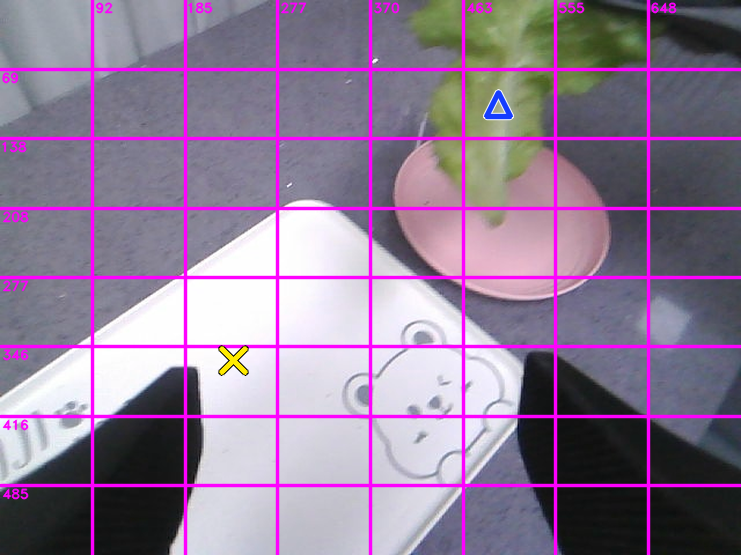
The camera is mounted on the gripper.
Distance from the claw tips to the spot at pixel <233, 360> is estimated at 34.2 centimeters.
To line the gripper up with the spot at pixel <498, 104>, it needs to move 8.0 centimeters right.
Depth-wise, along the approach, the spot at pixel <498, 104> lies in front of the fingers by 21.6 centimeters.
